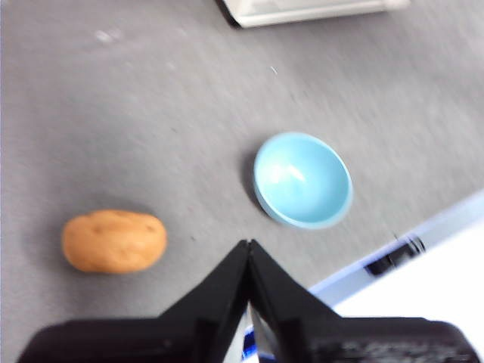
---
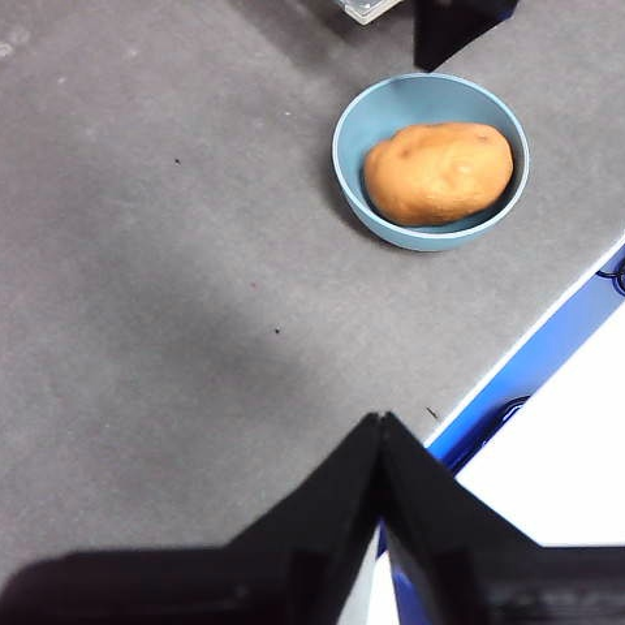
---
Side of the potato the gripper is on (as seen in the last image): left
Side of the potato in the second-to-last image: left.
